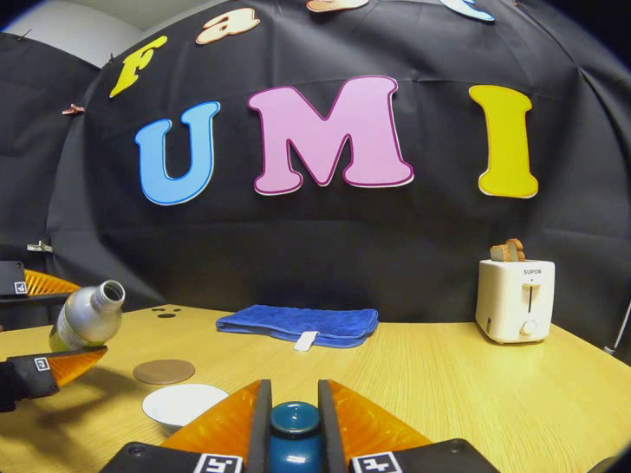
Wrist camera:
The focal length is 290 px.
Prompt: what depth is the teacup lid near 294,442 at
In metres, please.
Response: 0.08 metres.

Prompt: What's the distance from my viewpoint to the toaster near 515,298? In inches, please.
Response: 14 inches.

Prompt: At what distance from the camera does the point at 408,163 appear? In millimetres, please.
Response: 543 millimetres.

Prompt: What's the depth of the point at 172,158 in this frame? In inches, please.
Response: 29 inches.

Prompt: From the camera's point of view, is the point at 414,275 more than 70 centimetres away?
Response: No.

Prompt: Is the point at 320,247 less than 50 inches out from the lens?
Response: Yes.

